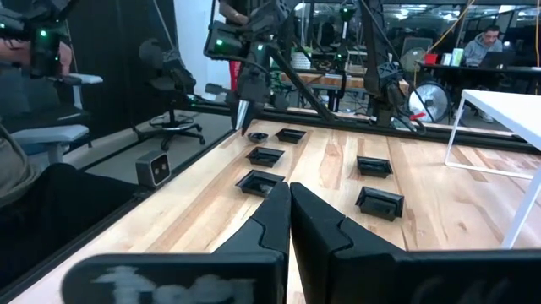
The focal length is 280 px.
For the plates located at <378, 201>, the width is 6 cm.
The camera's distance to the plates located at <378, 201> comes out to 41 cm.
